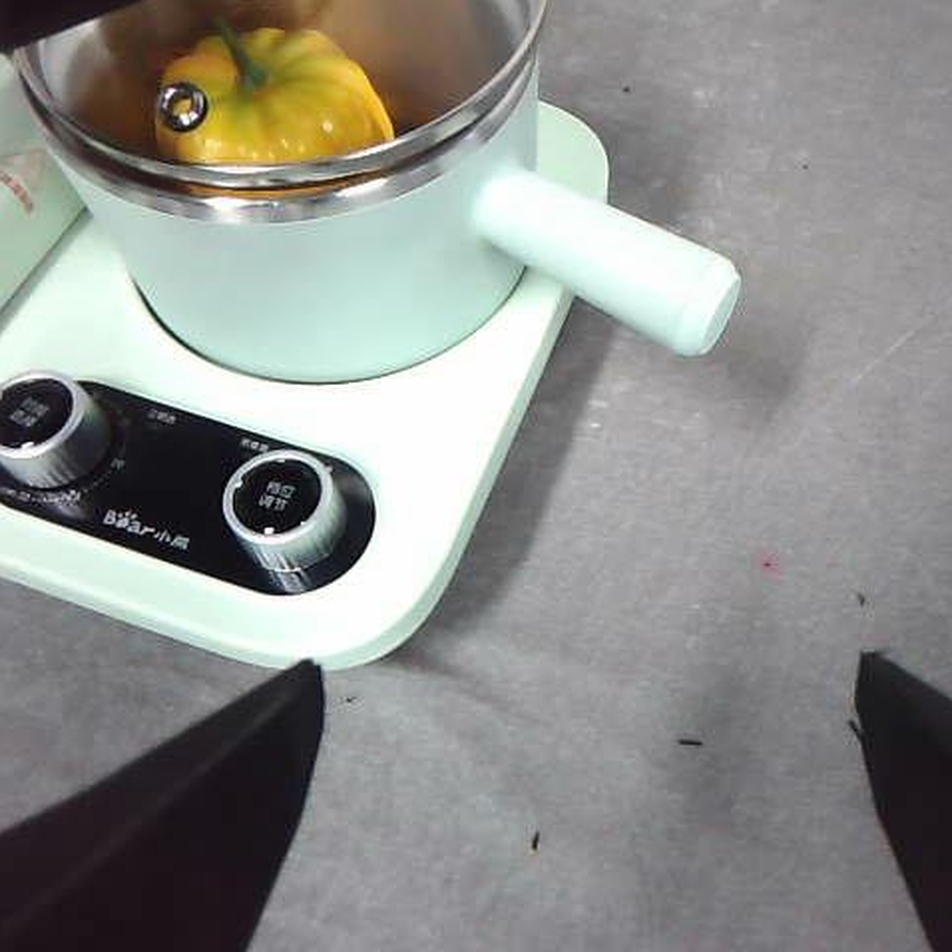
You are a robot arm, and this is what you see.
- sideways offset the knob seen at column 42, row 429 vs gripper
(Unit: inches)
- left: 6.7 inches
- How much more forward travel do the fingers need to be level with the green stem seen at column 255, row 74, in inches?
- approx. 9.4 inches
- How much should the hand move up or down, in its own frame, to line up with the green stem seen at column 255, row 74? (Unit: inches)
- up: 3.4 inches
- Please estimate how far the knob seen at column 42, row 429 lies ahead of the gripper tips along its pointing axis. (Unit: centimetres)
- approx. 16.3 centimetres
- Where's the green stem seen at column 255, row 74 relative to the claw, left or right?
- left
